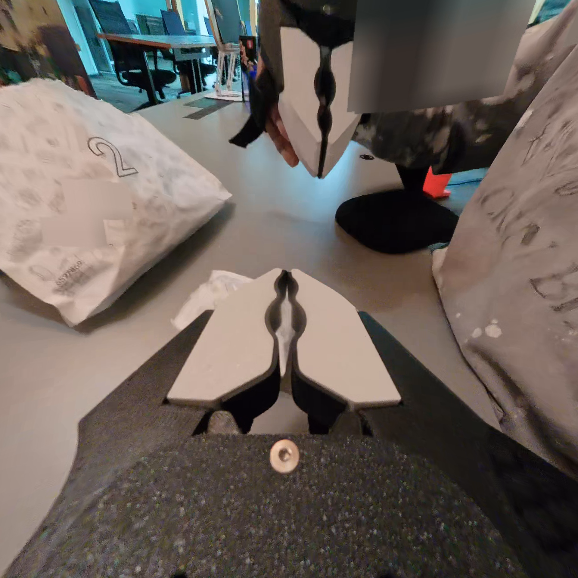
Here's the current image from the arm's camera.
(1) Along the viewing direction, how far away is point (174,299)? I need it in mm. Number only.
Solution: 232
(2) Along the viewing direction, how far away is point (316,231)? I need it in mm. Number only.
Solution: 335
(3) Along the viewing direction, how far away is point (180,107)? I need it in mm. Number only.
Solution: 840
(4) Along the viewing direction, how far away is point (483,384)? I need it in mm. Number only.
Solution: 196
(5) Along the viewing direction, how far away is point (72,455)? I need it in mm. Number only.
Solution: 144
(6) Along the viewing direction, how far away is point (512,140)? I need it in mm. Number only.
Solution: 232
